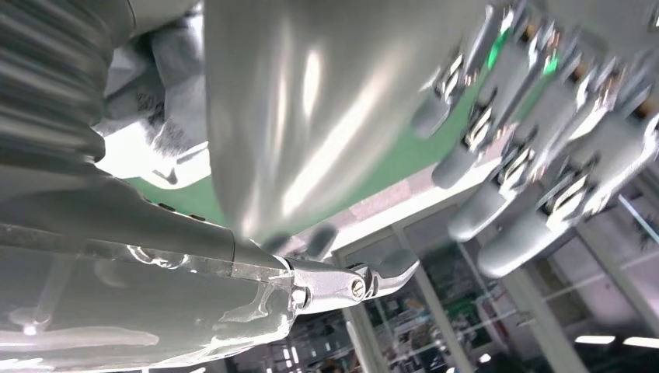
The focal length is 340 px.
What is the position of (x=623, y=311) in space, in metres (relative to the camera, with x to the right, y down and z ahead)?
(1.887, 0.779, 2.119)

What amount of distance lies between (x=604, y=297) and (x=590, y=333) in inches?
10.38

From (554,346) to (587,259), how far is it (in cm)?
64.0

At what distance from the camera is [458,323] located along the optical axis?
234.8cm

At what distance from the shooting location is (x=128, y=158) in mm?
282

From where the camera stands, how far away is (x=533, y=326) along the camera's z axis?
2223 mm

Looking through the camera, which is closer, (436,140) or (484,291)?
(436,140)

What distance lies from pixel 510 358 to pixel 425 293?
0.660 m

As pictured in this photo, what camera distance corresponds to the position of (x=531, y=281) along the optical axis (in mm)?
2335

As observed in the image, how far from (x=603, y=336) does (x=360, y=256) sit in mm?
1637

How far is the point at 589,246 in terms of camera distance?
2.304m

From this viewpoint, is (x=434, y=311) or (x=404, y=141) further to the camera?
(x=434, y=311)

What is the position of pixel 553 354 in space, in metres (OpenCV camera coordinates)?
(1.446, 1.063, 2.127)

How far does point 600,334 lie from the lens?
6.919 ft

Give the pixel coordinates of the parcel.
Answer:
(158,74)

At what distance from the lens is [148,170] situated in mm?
299

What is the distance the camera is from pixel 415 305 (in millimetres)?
2477
